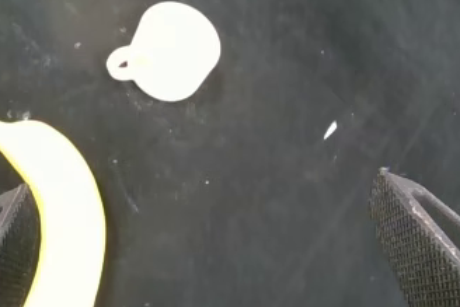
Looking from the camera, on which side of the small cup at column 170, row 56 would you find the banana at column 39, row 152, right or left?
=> left
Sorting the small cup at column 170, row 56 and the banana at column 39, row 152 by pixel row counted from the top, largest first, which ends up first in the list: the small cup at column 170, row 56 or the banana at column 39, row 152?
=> the banana
